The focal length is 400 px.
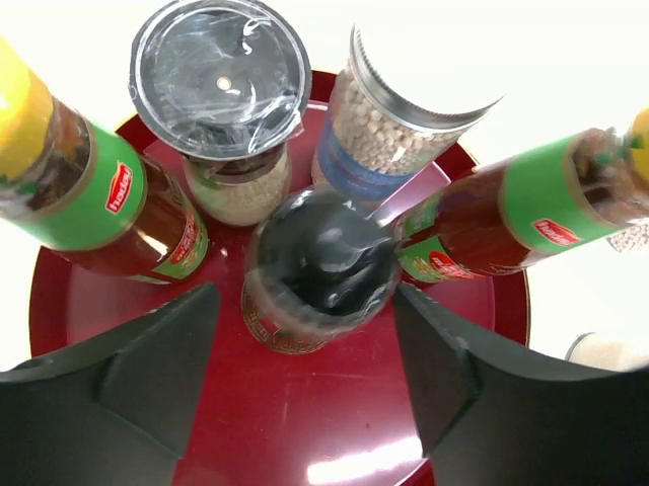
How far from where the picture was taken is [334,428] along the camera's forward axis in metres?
0.253

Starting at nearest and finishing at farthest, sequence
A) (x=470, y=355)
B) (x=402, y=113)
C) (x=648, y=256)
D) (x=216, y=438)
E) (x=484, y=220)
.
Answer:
(x=470, y=355) < (x=402, y=113) < (x=484, y=220) < (x=216, y=438) < (x=648, y=256)

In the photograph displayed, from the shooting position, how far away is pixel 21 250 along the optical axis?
0.245 metres

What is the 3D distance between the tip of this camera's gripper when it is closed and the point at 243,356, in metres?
0.123

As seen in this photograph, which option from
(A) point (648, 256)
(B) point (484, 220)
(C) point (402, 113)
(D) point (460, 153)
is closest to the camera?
(C) point (402, 113)

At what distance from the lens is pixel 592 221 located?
0.395 ft

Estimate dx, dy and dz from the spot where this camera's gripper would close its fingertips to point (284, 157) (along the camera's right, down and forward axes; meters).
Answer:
(-0.012, -0.063, 0.051)

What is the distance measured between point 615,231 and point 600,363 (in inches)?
7.20

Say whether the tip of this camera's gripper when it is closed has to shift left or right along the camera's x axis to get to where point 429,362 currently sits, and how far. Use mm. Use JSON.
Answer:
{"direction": "right", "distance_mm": 35}

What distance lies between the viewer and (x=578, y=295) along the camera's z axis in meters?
0.292

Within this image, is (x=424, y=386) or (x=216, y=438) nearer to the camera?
(x=424, y=386)

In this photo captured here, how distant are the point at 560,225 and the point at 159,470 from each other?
0.460ft

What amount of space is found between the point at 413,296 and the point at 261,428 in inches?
6.64

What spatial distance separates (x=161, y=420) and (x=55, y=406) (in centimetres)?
4.5

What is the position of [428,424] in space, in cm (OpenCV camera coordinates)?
(3.0, 4.8, 10.7)

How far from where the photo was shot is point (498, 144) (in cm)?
30.0

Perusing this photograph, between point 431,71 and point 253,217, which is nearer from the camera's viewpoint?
point 431,71

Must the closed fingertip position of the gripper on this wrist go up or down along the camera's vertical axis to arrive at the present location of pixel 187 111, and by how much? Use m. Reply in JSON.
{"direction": "up", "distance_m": 0.063}

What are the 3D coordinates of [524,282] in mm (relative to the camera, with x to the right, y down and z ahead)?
(137, 23, 258)

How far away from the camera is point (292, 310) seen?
152 millimetres

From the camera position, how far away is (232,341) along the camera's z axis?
252 millimetres

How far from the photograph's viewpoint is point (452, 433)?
0.088 meters

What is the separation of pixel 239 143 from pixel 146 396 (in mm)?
84

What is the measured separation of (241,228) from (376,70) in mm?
159

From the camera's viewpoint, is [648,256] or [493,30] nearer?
[493,30]

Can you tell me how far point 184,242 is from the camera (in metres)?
0.181

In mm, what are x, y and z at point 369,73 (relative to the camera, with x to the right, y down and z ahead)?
(17, -58, 130)
